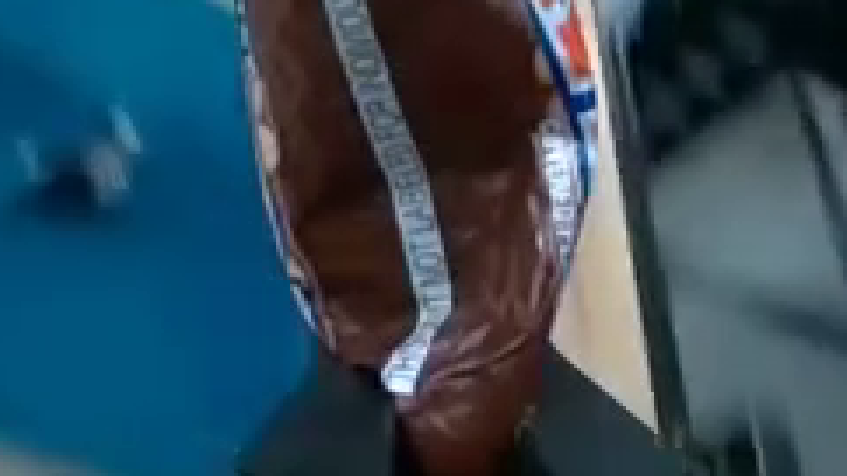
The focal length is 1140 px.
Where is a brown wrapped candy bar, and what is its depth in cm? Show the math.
Location: (421, 43)
Endpoints: (258, 135), (601, 81)
Span in the image = sqrt((601 - 258)^2 + (135 - 81)^2) = 347 px
Actual span: about 2.7 cm
Depth = focal length * actual span / span in the image = 1140 * 2.7 / 347 = 8.9 cm
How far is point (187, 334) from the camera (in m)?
0.442
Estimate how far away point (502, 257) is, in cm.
8.5
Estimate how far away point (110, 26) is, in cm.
46.6
